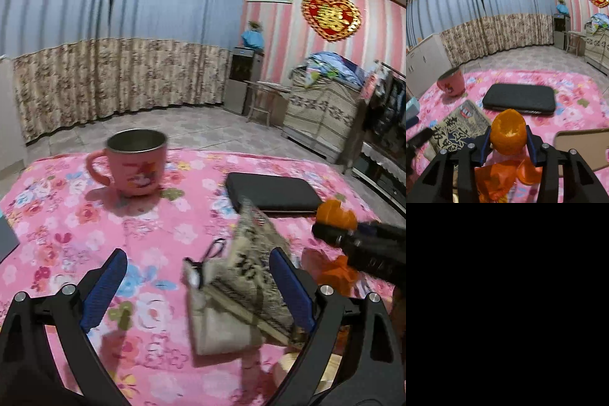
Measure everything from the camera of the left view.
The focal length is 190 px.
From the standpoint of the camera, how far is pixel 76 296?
61 mm

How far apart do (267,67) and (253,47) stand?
0.363 meters

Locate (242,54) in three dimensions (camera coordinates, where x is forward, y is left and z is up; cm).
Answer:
(203.5, -56.3, 203.7)

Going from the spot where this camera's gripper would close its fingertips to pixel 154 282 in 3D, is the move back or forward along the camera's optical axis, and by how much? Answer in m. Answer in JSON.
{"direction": "forward", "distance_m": 0.025}

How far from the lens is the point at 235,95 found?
2.442 m

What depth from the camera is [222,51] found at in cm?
215.0

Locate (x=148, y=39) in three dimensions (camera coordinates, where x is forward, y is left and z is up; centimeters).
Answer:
(152.9, 59.7, 184.9)

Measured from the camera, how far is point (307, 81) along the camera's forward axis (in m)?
1.502

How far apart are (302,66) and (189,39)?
4.655 ft

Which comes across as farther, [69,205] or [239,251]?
[69,205]

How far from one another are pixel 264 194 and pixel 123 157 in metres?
0.184

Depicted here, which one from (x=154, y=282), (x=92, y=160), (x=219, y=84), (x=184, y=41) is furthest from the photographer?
(x=219, y=84)

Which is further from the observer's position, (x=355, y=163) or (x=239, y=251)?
(x=355, y=163)

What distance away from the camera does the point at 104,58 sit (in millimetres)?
1342

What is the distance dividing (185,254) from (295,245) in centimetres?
12.9

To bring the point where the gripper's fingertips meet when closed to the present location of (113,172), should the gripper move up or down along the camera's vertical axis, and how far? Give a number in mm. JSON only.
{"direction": "up", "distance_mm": 68}

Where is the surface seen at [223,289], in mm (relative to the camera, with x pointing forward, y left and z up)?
(114, -13, -55)

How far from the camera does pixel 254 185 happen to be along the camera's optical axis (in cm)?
26.7

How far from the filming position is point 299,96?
65.87 inches

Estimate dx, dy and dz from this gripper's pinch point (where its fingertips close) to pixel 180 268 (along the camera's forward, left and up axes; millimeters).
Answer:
(40, 16, -29)

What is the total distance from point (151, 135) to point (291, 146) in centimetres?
200.0

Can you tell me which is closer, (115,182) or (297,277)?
(297,277)

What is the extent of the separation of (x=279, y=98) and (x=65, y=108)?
2.565 m

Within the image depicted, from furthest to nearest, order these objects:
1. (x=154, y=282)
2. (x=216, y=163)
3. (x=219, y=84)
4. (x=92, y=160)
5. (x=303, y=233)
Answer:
1. (x=219, y=84)
2. (x=216, y=163)
3. (x=303, y=233)
4. (x=92, y=160)
5. (x=154, y=282)

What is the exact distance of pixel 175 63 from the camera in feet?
6.431

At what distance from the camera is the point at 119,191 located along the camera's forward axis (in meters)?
0.240

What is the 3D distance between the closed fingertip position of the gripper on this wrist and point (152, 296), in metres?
0.062
